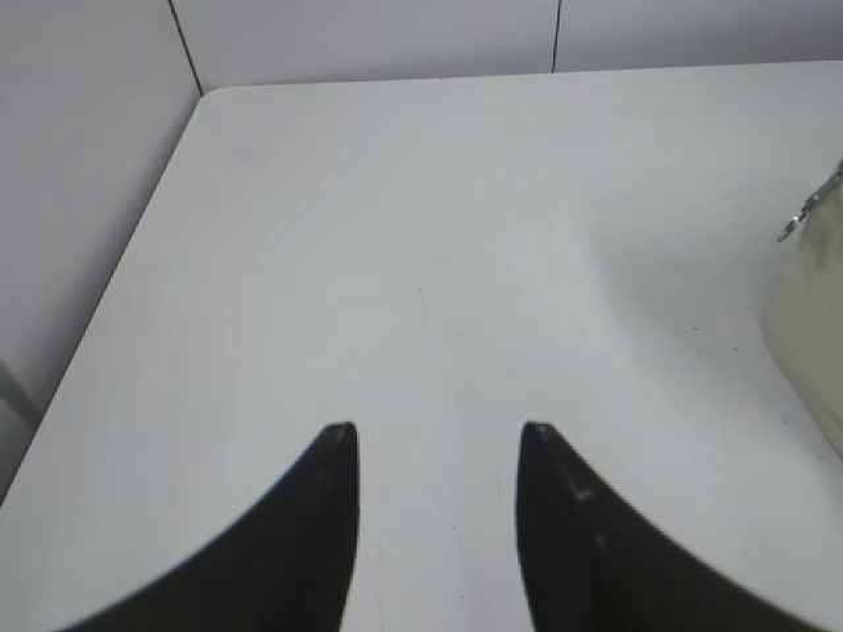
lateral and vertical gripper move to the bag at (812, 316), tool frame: right by 0.211 metres, down by 0.065 metres
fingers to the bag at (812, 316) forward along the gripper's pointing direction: 0.235 metres
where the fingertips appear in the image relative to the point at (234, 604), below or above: above
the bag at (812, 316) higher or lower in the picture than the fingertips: higher
